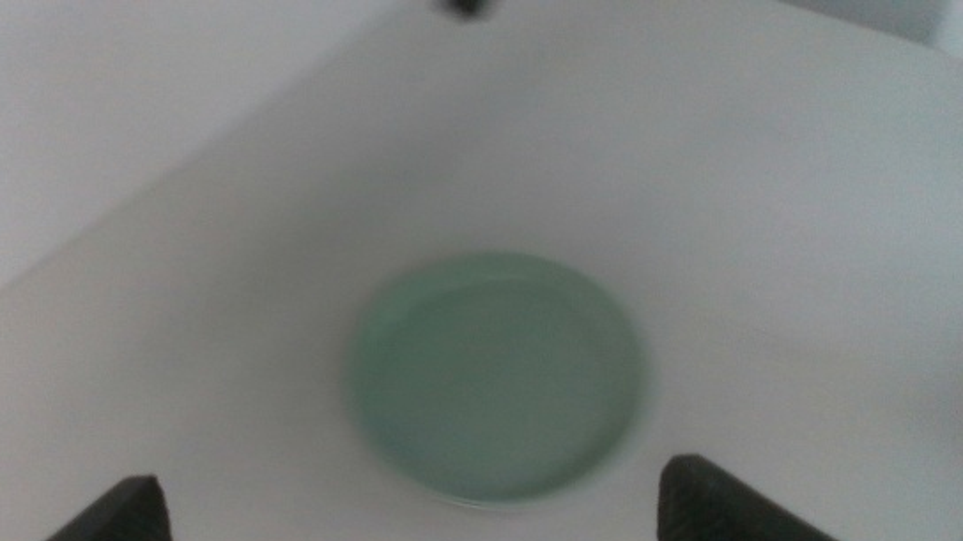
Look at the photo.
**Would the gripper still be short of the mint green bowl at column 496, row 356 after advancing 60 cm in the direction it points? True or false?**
false

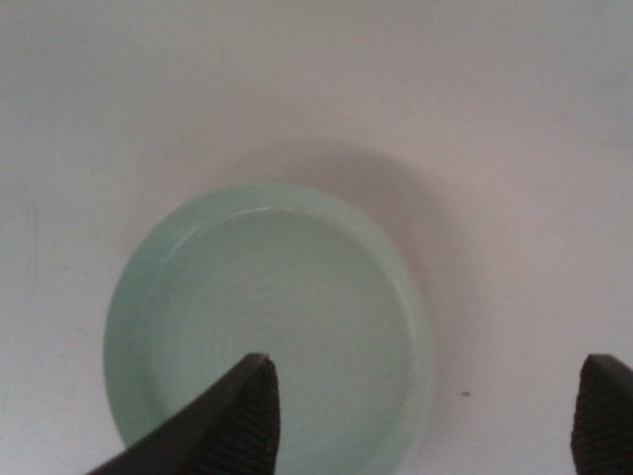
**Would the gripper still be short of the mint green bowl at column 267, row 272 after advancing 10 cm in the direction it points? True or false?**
true

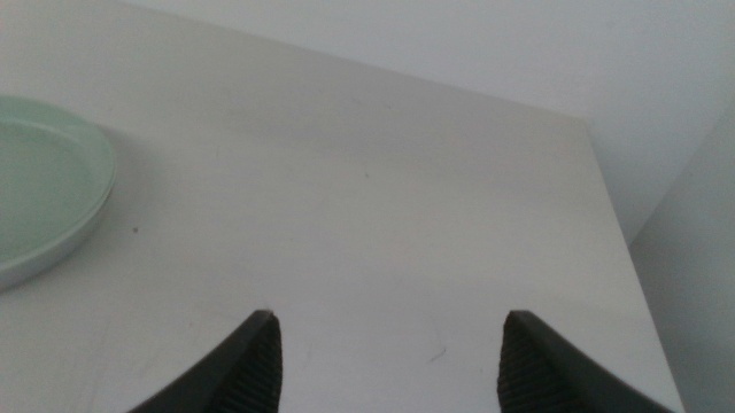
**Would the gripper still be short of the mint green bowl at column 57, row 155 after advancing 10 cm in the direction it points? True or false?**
true

